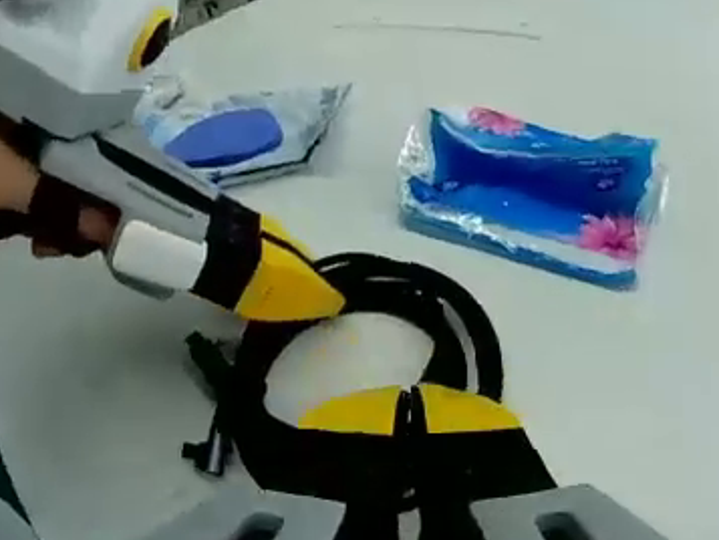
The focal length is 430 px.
- larger camera distance pixel (216, 482) or pixel (238, 59): pixel (238, 59)
- pixel (397, 35) depth (from camera): 449 mm
- closer to camera (pixel (121, 119) vs pixel (172, 5)): pixel (172, 5)
- estimated depth of pixel (59, 321): 228 mm
- est. distance pixel (216, 482) to pixel (397, 35): 483 mm
- dist pixel (172, 5) to pixel (526, 206): 190 mm
